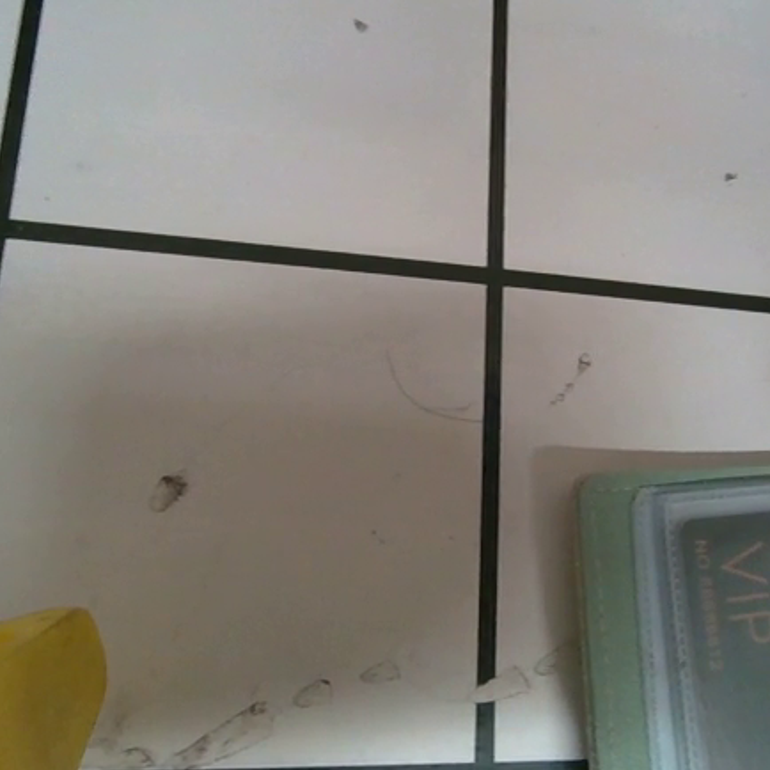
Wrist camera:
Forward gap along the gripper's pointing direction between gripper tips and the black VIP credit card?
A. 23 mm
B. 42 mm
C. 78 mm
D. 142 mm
B.
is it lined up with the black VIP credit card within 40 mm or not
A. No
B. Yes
A.
